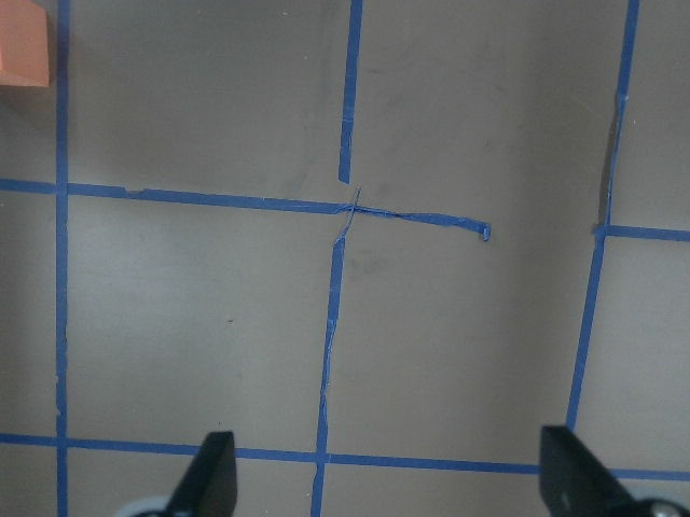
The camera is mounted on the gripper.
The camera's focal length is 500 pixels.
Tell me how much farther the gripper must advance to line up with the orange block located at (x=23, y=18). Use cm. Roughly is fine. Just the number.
24
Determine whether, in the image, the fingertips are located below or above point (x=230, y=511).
above
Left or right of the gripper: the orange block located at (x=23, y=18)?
left
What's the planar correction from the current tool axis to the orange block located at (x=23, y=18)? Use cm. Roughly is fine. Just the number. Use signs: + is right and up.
[-26, 22]
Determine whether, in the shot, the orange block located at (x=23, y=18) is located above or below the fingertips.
above
